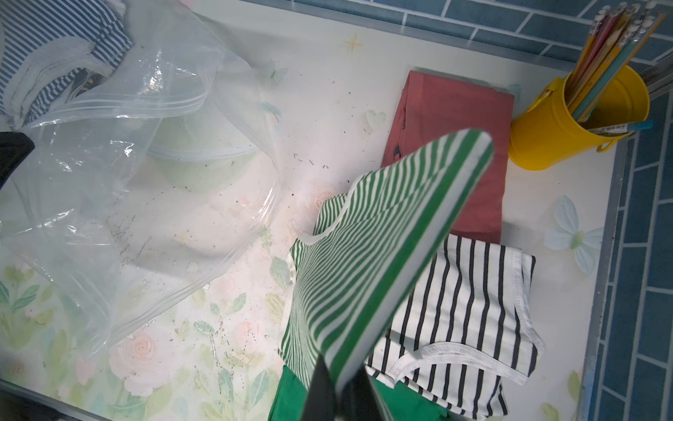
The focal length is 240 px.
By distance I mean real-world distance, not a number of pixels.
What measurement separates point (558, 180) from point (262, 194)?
0.494m

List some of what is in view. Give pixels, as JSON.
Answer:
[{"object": "cloth", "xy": [364, 262]}]

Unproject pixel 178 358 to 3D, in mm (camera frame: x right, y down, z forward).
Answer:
(-257, 214, 379)

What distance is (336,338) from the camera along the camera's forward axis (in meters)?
0.081

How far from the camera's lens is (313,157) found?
1.349 feet

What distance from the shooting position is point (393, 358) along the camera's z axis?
11.66 inches

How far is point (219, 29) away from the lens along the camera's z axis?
0.452m

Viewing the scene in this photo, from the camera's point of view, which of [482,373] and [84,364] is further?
[84,364]

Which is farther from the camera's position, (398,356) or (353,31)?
(353,31)

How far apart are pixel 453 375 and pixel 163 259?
0.465 m

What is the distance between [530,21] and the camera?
35.5 cm

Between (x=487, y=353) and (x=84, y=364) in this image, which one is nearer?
(x=487, y=353)

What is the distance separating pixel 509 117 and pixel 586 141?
111 millimetres

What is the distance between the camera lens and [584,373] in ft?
1.171

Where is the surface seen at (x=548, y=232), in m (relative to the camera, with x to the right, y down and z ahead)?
(0.340, 0.025, 0.381)

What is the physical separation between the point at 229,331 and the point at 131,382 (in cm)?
17.4

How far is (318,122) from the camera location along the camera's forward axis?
0.419 m

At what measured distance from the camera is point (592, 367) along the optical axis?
35.9 cm
